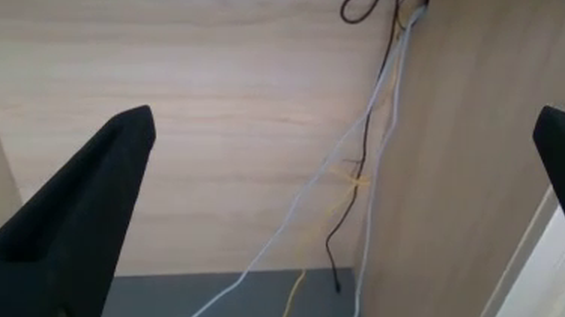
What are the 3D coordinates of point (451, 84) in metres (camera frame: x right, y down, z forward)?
(0.234, -0.102, 0.671)

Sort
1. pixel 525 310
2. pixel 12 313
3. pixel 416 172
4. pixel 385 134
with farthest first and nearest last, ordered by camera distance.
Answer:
pixel 385 134
pixel 416 172
pixel 525 310
pixel 12 313

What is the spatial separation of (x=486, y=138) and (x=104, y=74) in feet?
2.058

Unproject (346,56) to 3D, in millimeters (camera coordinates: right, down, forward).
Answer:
(111, -182, 868)

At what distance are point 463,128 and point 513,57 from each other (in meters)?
0.135

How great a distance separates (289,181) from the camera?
1.048m

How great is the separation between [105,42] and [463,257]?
64.7cm

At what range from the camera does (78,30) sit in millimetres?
800

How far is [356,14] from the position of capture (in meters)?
0.817

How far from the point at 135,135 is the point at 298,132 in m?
0.851

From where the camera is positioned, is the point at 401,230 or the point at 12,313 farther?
the point at 401,230

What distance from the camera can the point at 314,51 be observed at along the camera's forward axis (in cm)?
85.8

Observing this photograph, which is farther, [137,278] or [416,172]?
[137,278]

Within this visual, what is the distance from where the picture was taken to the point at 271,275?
1.187 meters

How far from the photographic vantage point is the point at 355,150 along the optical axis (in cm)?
100.1

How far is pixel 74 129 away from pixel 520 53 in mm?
763

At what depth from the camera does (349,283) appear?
1175mm

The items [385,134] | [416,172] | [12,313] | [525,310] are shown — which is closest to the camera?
[12,313]

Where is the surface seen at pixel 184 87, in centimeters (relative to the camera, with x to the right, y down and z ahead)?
(-17.8, -12.6, 88.4)

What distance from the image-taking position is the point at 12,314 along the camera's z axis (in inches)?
2.87

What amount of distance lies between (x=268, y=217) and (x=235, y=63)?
15.54 inches

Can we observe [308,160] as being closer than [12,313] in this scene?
No

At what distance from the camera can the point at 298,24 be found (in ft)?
2.708
